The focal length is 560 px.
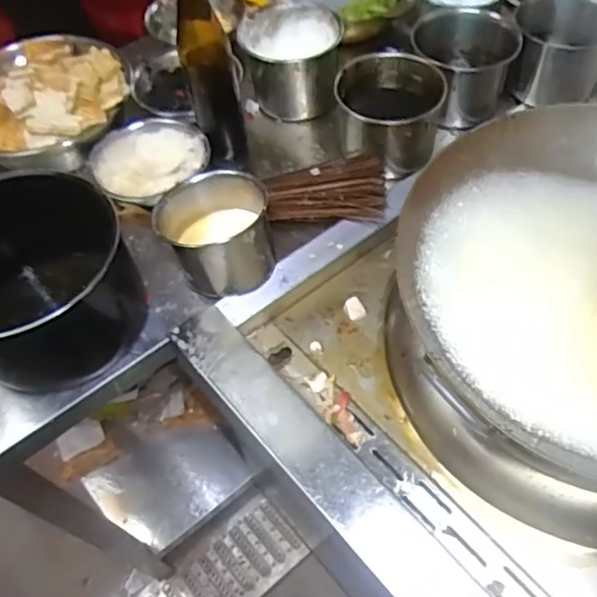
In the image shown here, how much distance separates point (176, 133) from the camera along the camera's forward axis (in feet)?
2.91

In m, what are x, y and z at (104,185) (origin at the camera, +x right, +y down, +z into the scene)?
(-0.258, -0.148, 0.801)

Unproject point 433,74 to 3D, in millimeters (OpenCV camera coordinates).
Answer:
(189, -307, 807)

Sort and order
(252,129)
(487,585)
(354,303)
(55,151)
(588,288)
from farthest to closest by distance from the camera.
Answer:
(252,129) > (55,151) > (354,303) > (588,288) > (487,585)

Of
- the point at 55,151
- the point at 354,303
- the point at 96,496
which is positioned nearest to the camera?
the point at 354,303

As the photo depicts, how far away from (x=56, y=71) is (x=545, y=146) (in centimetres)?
67.0

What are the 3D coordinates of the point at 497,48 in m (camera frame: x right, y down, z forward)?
(0.292, -0.359, 0.844)

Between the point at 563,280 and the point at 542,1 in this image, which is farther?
the point at 542,1

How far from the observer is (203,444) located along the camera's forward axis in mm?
1258

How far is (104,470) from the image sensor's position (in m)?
1.23

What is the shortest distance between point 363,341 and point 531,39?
0.52 meters

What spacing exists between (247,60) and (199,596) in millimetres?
1067

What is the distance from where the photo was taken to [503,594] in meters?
0.53

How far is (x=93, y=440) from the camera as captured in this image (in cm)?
124.8

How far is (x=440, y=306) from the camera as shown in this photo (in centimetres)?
58.7

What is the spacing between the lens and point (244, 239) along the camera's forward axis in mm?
661

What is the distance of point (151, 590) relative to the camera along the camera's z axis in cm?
121.5

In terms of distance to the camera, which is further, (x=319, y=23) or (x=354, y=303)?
(x=319, y=23)

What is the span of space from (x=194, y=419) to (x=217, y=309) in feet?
2.10

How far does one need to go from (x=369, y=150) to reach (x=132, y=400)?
2.618 feet

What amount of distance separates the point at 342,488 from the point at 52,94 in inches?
25.87

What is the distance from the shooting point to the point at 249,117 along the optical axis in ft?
3.02

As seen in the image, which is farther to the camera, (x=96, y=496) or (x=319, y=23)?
(x=96, y=496)
